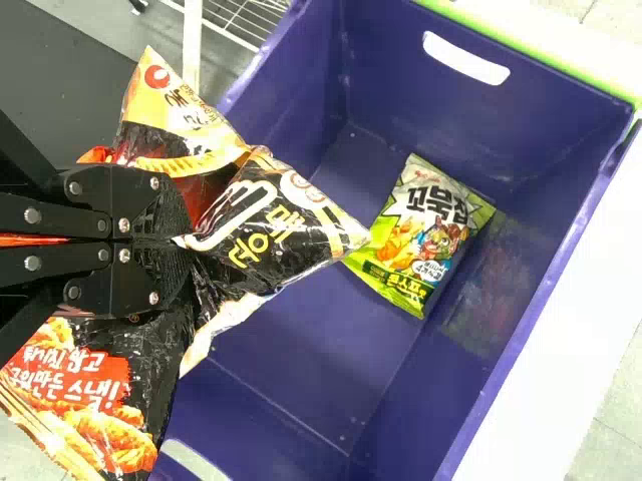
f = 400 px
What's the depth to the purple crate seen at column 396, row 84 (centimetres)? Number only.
31.5
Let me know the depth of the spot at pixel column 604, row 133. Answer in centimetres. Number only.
22.8
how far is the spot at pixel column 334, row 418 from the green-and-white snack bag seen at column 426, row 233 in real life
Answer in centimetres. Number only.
18.2
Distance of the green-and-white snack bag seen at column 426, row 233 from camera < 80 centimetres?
Yes
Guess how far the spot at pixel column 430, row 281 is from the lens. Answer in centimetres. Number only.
34.8
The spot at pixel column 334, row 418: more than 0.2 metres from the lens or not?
Yes
